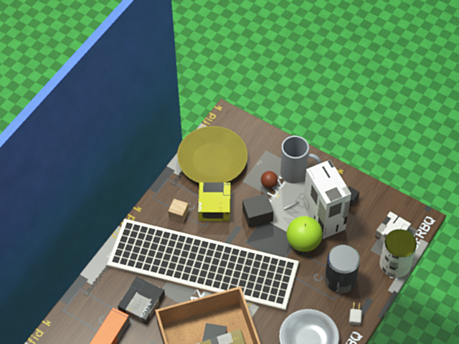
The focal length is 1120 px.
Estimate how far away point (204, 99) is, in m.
3.810
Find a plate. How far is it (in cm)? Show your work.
Pixel: (212, 155)
Opposite edges: (177, 154), (247, 154)
Span in pixels = 247 - 177 = 70 px
Actual span: about 17.4 cm
Distance from the camera = focal length * actual span / span in pixels = 1120 * 17.4 / 70 = 278.4 cm
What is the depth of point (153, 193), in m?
2.747
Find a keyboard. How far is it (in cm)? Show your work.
Pixel: (203, 264)
Opposite edges: (115, 242), (292, 286)
Span in pixels = sqrt((292 - 115)^2 + (286 - 242)^2) = 182 px
Actual span: about 43.4 cm
Distance from the camera = focal length * actual span / span in pixels = 1120 * 43.4 / 182 = 267.1 cm
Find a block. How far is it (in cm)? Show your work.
Pixel: (178, 211)
Opposite edges: (175, 220), (181, 201)
Span in pixels = sqrt((181 - 175)^2 + (220 - 201)^2) = 20 px
Actual span: about 4.9 cm
Distance from the camera = focal length * actual span / span in pixels = 1120 * 4.9 / 20 = 274.4 cm
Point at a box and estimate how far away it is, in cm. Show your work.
Pixel: (214, 201)
Opposite edges: (214, 183), (214, 220)
Span in pixels = 220 - 183 = 37 px
Actual span: about 9.1 cm
Distance from the camera = focal length * actual span / span in pixels = 1120 * 9.1 / 37 = 275.5 cm
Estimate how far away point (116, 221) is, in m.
3.076
